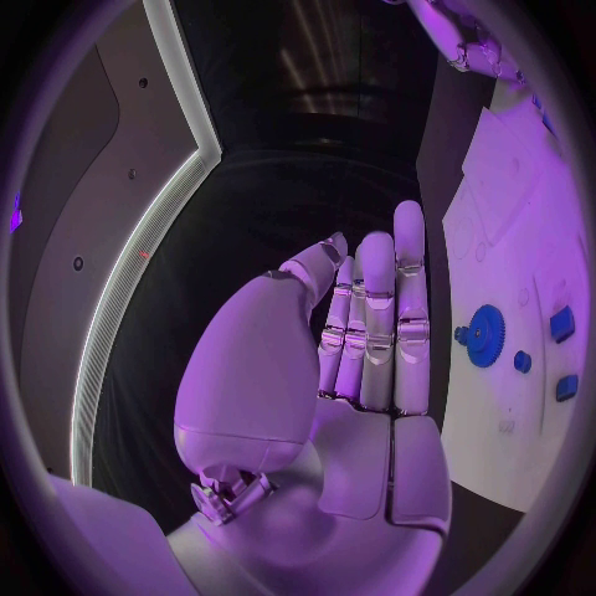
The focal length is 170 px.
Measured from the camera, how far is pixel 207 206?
980 mm

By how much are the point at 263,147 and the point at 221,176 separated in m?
0.375

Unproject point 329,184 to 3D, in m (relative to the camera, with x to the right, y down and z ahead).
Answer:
(0.158, -0.478, 0.803)

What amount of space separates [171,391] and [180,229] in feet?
2.847

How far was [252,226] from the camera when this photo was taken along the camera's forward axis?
0.812 meters

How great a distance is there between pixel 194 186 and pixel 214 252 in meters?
0.761

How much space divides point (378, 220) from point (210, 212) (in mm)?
981

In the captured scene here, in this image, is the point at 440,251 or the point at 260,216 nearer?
the point at 440,251

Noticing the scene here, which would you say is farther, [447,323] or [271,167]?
[271,167]

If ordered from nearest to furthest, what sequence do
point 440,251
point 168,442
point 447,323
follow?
1. point 447,323
2. point 440,251
3. point 168,442

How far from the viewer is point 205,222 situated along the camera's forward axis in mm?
923

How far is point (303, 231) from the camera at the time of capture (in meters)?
0.736

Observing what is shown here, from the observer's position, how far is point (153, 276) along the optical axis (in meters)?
0.878

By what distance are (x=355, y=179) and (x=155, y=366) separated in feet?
4.319

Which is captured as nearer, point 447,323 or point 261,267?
point 447,323

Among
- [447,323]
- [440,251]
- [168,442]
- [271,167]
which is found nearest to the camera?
[447,323]

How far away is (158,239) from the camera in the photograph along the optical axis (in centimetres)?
97.9

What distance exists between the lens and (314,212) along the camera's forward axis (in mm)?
758

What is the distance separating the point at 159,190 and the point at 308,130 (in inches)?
45.00

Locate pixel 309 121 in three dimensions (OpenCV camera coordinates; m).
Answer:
(0.064, -0.903, 0.846)

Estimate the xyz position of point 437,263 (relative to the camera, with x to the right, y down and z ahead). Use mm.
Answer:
(303, -59, 293)

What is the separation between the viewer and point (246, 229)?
81.5 centimetres

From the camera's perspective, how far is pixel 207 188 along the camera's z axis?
42.54 inches
